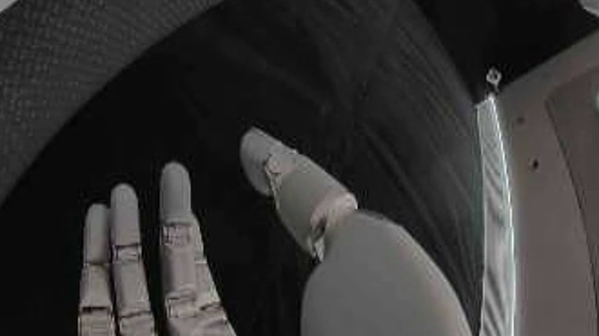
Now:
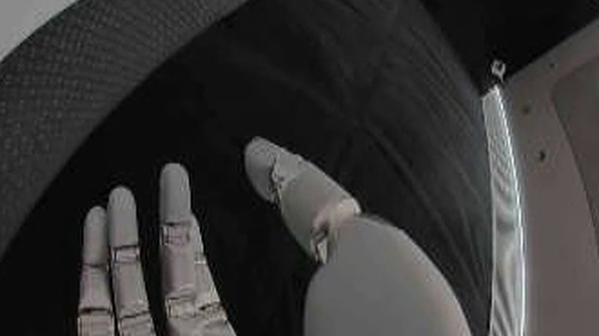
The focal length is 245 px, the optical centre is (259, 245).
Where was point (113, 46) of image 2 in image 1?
[99, 22]
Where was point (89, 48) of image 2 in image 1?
[74, 22]
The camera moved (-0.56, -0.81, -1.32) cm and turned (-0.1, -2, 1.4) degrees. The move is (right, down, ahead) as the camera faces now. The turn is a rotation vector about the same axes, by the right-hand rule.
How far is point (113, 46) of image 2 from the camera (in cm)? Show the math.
Same point in image 1: (99, 22)
Lens distortion: too large to triangulate
Estimated depth ≈ 17.4 cm
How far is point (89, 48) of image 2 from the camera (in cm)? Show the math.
Same point in image 1: (74, 22)
Lens distortion: too large to triangulate
Estimated depth ≈ 14.9 cm
